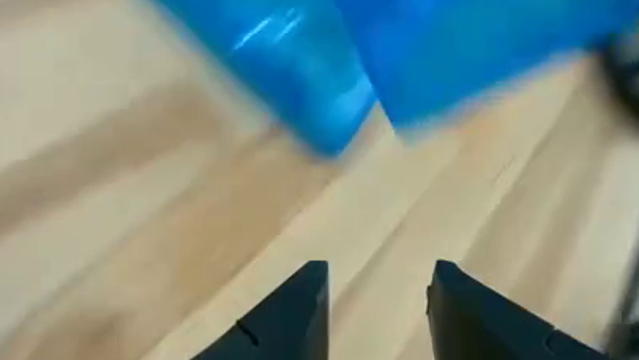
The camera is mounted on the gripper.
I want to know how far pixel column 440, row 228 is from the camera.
308 millimetres
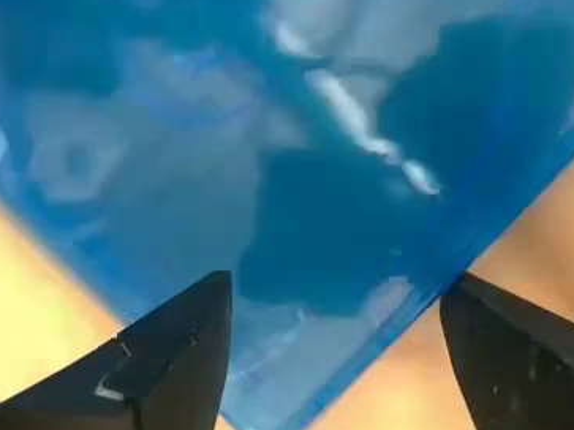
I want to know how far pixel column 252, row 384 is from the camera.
143 millimetres
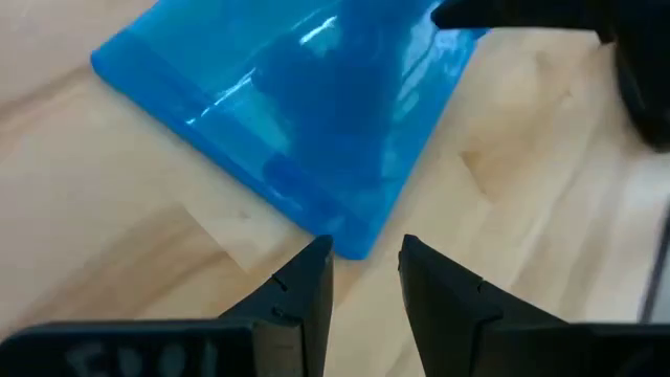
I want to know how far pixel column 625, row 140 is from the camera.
378 millimetres
